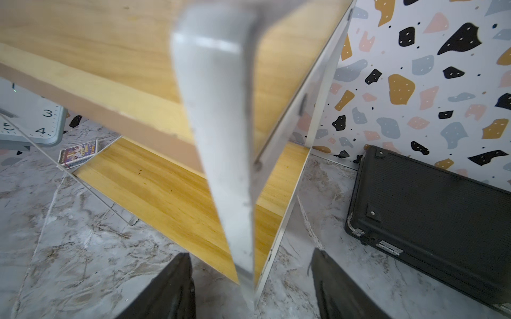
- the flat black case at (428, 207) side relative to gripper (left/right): right
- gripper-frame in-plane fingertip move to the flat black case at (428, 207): right 0.32 m, then down 0.13 m
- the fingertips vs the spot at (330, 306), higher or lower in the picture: higher
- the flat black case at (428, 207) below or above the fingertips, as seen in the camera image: above
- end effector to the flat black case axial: 0.19 m
